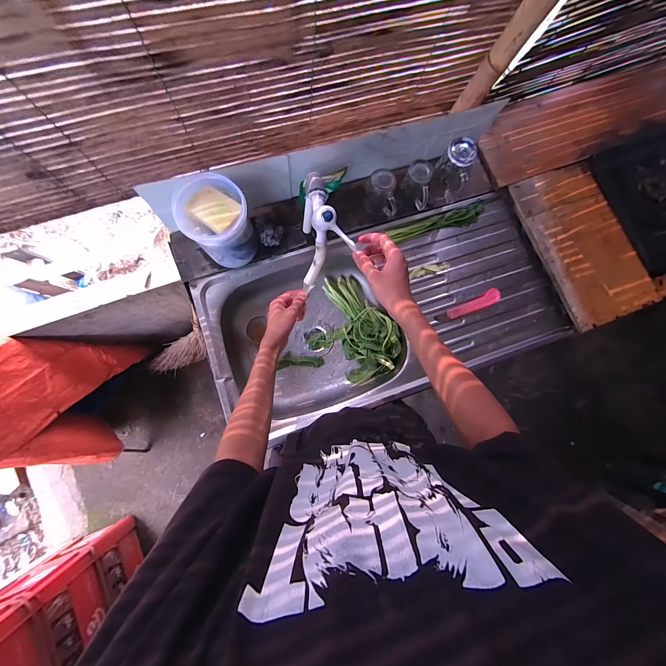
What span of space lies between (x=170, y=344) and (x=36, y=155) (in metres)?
0.85

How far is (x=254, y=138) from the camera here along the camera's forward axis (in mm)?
652

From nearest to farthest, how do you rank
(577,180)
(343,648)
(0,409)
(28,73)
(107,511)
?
1. (343,648)
2. (28,73)
3. (577,180)
4. (0,409)
5. (107,511)

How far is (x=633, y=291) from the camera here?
686mm

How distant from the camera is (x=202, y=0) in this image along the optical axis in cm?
40.4

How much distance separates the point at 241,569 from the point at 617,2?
1.19 meters

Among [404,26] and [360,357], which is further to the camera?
[360,357]

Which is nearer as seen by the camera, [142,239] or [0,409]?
[0,409]

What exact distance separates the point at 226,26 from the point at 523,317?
833mm

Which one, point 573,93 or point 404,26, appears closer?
point 404,26

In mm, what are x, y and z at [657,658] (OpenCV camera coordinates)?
(161, 162, 141)

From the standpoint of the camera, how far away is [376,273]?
440 mm

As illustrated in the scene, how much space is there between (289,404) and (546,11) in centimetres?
95.2

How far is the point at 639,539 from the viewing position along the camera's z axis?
20.6cm

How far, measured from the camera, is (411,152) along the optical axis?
2.304ft

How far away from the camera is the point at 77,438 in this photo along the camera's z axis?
1082 millimetres

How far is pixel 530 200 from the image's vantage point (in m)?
0.73

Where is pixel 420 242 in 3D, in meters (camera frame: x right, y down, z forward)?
(0.228, -0.234, 0.734)

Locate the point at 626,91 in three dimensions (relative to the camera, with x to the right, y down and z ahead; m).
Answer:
(0.811, -0.668, 0.782)

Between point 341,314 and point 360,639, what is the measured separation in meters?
0.68

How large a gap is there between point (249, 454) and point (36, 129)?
2.173ft

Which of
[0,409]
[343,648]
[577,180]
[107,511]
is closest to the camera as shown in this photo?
[343,648]

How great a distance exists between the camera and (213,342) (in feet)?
2.22
